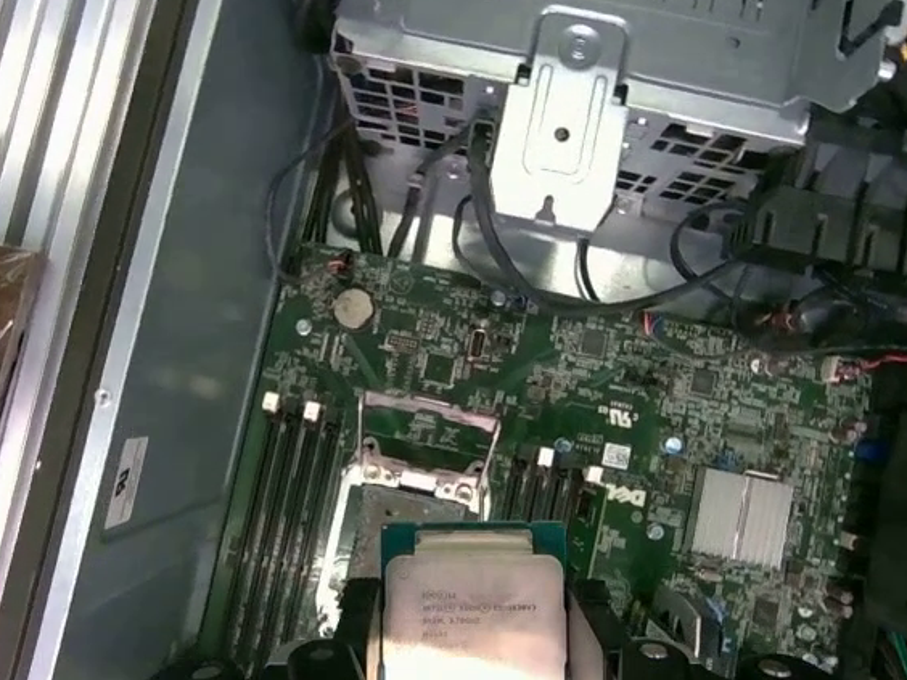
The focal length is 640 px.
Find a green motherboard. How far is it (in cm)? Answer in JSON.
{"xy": [590, 428], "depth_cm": 32.1}
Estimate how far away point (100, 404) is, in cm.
17.6
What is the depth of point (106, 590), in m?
0.216
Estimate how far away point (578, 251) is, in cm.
34.1
